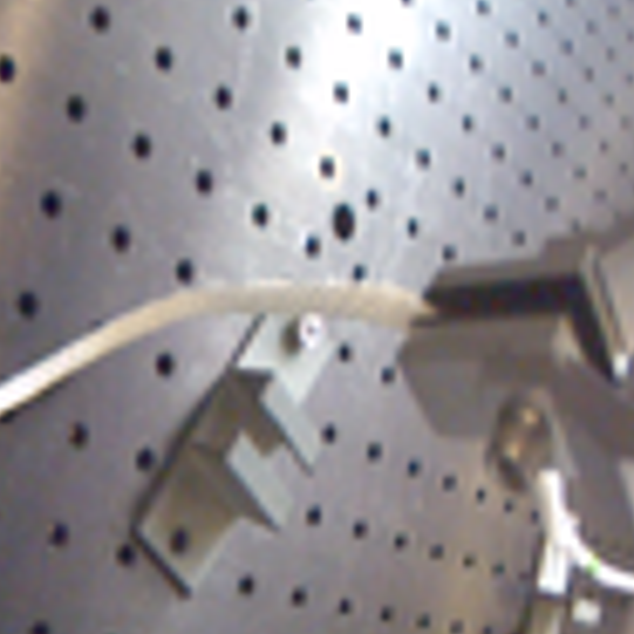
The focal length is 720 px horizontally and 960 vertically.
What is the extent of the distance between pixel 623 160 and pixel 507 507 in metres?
0.194

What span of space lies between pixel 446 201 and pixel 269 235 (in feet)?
0.321

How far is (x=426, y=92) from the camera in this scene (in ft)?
1.019

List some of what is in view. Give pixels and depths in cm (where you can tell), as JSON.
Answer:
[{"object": "clip", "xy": [221, 473], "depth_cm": 22.8}, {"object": "cable", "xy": [153, 317]}]

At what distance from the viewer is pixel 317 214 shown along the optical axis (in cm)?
27.2

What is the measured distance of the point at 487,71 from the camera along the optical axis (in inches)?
13.34

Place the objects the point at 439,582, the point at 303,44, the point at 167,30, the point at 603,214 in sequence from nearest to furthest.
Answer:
the point at 167,30, the point at 303,44, the point at 439,582, the point at 603,214

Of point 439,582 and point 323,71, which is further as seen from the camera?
point 439,582

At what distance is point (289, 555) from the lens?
0.264 meters

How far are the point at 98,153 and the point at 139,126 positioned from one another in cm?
1.6

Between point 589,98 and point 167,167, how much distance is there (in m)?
0.279

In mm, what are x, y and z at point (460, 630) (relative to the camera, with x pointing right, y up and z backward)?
(70, -113, -329)

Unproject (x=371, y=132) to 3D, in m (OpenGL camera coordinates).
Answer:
(0.022, 0.057, -0.290)

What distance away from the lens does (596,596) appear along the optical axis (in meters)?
0.405

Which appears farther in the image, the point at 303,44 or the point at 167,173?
the point at 303,44

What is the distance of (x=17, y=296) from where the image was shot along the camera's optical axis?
20.1cm

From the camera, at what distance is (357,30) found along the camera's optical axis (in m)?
0.291

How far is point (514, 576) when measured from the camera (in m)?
0.354
